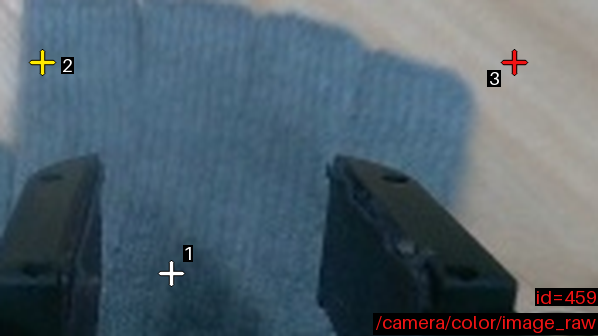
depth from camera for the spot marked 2 14.0 centimetres
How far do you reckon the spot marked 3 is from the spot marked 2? 10.2 centimetres
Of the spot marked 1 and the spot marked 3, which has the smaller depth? the spot marked 1
